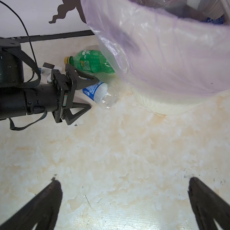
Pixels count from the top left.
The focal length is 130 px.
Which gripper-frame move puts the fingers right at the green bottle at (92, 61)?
left by 84 millimeters; up by 38 millimeters; forward by 322 millimeters
